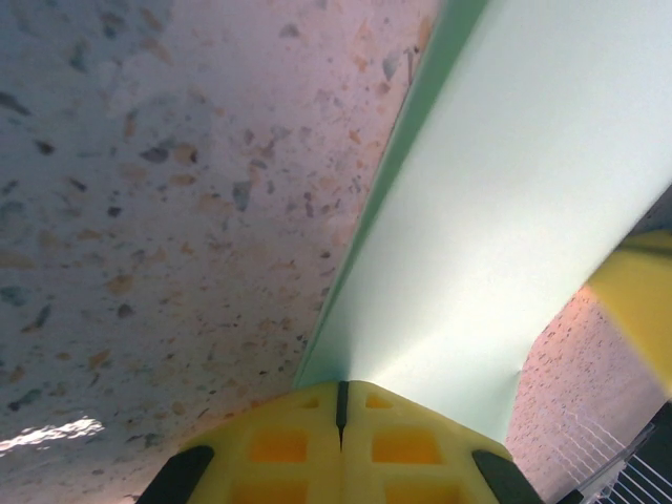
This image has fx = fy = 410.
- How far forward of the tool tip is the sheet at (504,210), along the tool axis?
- 1.7 centimeters.
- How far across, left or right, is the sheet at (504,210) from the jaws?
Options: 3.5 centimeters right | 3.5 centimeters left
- 3.5 centimeters right
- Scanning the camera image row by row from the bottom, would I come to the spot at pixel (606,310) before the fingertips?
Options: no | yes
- no
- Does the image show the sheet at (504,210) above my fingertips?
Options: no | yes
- yes
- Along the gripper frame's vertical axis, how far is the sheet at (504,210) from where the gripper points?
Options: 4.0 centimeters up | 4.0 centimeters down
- 4.0 centimeters up
